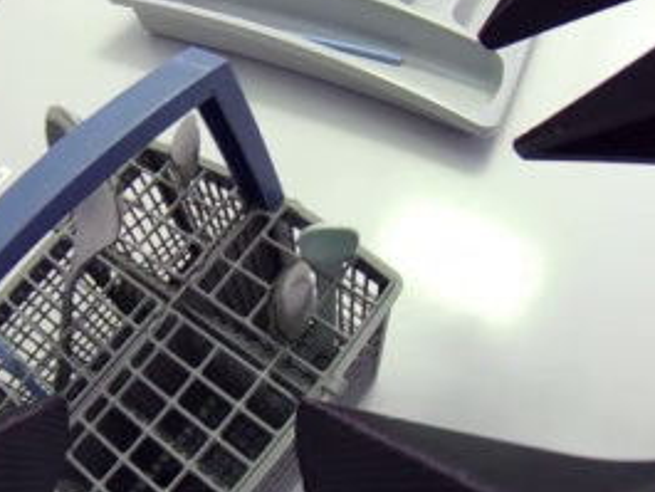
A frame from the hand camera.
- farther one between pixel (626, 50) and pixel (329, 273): Pixel (626, 50).
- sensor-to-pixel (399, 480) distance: 70mm.
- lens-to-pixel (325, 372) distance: 207mm.
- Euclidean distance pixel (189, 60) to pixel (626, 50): 470mm.
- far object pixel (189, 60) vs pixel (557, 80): Pixel (557, 80).
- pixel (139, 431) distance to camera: 199mm.
